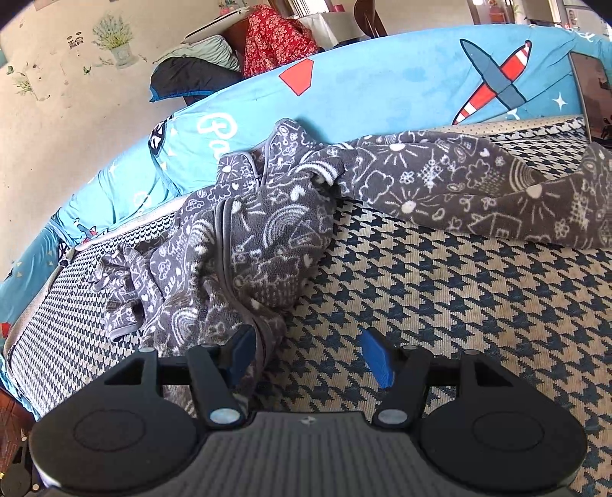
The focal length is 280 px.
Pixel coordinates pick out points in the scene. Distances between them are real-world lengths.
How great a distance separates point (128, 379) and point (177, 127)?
1.814 feet

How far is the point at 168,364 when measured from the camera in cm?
8.1

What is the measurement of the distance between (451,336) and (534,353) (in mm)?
65

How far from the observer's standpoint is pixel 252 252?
0.813 feet

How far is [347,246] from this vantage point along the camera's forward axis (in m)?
0.285

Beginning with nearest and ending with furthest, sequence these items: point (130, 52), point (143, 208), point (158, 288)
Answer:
point (158, 288)
point (143, 208)
point (130, 52)

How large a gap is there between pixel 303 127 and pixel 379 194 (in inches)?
8.49

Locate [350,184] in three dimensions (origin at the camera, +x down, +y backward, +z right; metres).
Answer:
(-0.085, -0.286, 0.045)

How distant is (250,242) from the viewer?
24.8cm

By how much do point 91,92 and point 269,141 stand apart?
157.4 centimetres

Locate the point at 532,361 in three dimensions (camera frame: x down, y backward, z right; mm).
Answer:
(63, -137, 148)

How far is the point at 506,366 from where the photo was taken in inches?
5.75

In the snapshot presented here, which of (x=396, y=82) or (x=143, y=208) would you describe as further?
(x=143, y=208)

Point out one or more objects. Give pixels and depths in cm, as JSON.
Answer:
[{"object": "crumpled grey fleece garment", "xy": [252, 244], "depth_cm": 24.8}, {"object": "houndstooth bed cover", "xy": [439, 298], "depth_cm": 20.4}]

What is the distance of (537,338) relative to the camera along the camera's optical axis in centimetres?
14.4

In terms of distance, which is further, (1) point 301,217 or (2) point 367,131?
(2) point 367,131

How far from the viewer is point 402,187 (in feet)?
0.912

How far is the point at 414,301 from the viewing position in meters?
0.214
